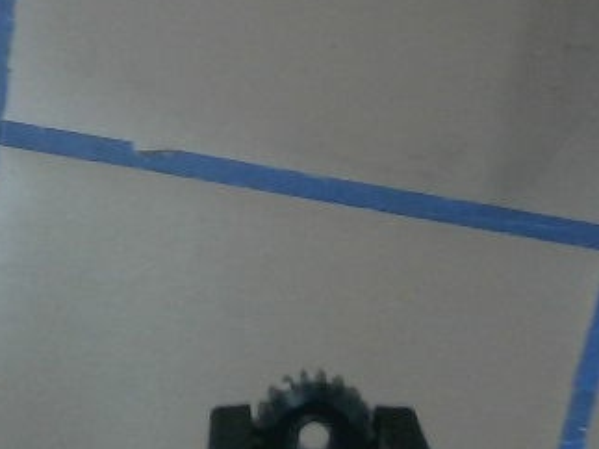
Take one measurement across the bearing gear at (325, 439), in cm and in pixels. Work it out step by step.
Physical size ≈ 1.9 cm
Edges: (258, 439), (371, 439)
Size in pixels = 371 − 258 = 113 px
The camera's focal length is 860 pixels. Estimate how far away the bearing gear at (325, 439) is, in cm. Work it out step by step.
Distance = focal length × physical size ÷ size in pixels = 860 × 1.9 ÷ 113 = 14.5 cm
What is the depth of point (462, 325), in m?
0.34
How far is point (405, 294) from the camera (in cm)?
33.8
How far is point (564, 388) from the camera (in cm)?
34.4
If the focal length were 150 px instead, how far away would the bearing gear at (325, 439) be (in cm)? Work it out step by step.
Distance = focal length × physical size ÷ size in pixels = 150 × 1.9 ÷ 113 = 2.5 cm
